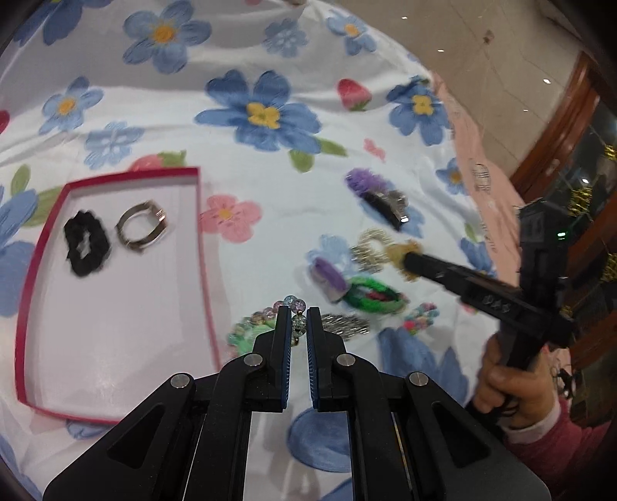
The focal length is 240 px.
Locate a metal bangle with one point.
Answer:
(140,227)

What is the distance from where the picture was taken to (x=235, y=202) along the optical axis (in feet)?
0.976

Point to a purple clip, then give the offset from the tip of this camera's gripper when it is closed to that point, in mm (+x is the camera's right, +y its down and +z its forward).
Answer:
(330,278), offset (36, -8, 125)

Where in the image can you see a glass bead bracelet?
(269, 313)

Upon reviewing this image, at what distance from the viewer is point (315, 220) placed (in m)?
0.326

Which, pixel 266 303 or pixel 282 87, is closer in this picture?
pixel 266 303

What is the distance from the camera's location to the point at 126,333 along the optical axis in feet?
0.536

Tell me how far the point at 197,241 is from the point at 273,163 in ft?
0.641

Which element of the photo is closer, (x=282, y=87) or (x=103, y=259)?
(x=103, y=259)

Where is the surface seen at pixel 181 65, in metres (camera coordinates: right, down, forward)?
(-0.226, -0.367, 0.311)

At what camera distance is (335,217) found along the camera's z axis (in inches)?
13.61

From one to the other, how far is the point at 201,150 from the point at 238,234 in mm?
169

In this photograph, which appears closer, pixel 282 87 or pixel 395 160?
pixel 282 87

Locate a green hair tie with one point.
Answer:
(370, 298)

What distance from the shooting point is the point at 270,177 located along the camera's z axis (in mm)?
346

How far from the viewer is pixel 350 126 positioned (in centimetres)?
56.7

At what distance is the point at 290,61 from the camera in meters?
0.427

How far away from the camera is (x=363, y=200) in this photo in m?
0.410

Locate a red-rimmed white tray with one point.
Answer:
(115, 300)

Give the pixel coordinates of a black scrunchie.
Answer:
[86, 246]

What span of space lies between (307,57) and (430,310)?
0.599 meters

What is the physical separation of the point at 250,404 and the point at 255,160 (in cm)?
35.5

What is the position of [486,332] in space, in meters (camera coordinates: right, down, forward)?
(0.346, 0.144, 0.316)
